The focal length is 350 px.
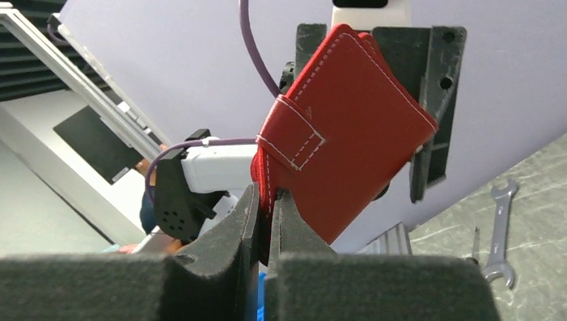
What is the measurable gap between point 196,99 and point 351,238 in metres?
0.469

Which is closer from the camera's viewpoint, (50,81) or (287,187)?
(287,187)

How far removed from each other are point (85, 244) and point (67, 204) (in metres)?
0.436

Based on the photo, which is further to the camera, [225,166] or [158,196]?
[158,196]

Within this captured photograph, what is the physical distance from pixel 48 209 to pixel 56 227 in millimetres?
194

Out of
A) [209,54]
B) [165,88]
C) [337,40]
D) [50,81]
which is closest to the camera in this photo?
[337,40]

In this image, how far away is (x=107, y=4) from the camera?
2.390 ft

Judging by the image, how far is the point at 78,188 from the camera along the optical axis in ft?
10.496

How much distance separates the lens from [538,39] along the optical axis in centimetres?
57.3

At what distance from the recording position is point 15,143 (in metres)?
3.171

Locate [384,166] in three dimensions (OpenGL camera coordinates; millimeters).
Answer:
(47, -3, -163)

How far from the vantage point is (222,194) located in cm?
49.0

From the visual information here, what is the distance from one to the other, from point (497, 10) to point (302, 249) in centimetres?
65.9

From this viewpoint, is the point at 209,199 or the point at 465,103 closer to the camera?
the point at 209,199

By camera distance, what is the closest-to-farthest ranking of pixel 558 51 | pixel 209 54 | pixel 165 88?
pixel 558 51
pixel 209 54
pixel 165 88

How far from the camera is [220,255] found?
0.077 metres

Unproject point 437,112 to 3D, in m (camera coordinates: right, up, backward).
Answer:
(0.090, 0.028, -0.204)

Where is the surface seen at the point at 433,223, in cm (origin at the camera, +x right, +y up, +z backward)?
(29.0, -12.2, -68.2)

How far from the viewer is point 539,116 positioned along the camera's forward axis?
2.025ft

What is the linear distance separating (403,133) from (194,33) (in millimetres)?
648

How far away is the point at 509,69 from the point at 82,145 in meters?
1.919

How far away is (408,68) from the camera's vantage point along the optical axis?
236 mm

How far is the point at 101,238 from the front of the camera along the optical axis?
323.7 cm
